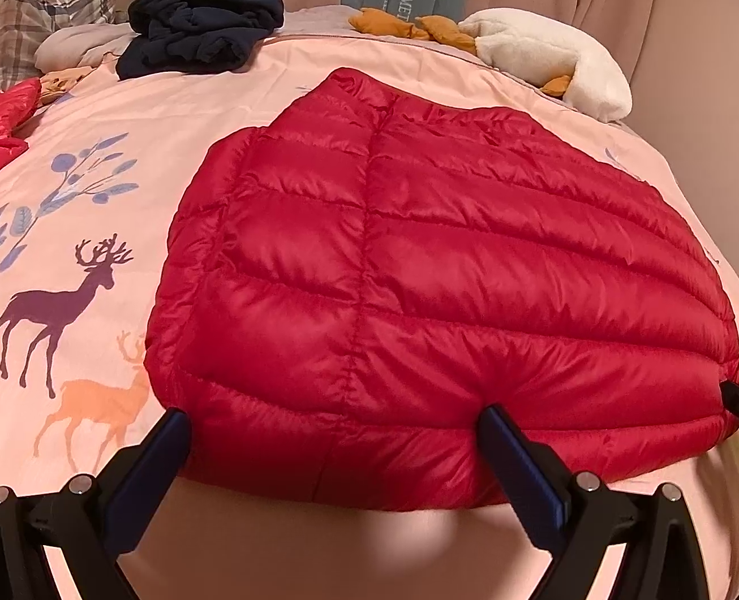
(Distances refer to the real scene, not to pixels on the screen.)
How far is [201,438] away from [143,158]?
0.895ft

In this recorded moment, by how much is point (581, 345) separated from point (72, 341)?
22.1 cm

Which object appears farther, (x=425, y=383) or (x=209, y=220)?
(x=209, y=220)

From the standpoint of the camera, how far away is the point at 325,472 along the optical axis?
99mm

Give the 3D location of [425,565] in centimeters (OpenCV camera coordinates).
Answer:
(2.3, 9.5, 9.8)

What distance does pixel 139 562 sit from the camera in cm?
7.4

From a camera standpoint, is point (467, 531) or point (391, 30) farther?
point (391, 30)

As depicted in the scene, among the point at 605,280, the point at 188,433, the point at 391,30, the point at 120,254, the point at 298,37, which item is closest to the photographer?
the point at 188,433

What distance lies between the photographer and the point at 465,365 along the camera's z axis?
0.103 metres

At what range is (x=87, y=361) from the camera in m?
0.119

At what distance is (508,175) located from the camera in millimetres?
139

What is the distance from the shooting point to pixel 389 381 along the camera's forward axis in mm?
99

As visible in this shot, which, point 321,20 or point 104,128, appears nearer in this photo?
point 104,128

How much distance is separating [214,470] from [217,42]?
594mm

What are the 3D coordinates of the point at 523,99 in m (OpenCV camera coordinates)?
(0.315, -0.399, 0.563)

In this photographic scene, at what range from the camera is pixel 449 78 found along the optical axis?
539 millimetres

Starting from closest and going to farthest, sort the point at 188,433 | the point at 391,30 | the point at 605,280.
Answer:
the point at 188,433
the point at 605,280
the point at 391,30

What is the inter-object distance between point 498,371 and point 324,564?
3.45 inches

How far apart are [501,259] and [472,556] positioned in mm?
110

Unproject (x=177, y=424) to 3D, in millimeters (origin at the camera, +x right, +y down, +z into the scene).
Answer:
(-57, 38, 89)

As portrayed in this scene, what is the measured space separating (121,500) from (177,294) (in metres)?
0.077

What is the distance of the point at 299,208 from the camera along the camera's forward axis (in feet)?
0.374

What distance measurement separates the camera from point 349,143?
144 millimetres
